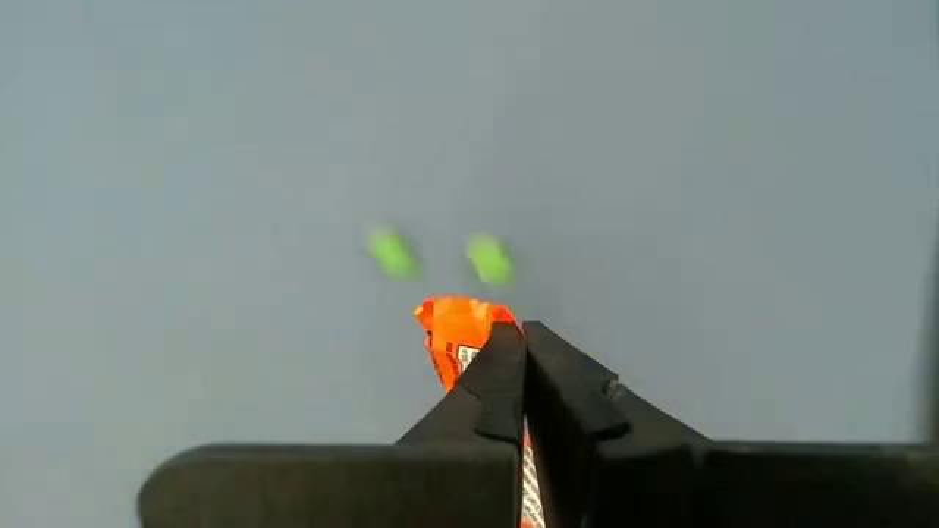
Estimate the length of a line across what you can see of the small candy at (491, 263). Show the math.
Physical size ≈ 2.1 cm
Endpoints: (476, 235), (502, 284)
Apparent size = sqrt((502 - 476)^2 + (284 - 235)^2) = 55 px
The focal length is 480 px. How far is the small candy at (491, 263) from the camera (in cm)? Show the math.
Distance = focal length * physical size / apparent size = 480 * 2.1 / 55 = 18.3 cm
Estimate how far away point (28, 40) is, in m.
0.181
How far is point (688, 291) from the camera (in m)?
0.177
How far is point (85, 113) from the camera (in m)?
0.182
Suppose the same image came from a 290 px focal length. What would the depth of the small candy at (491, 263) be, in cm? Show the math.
Distance = focal length * physical size / apparent size = 290 * 2.1 / 55 = 11.1 cm
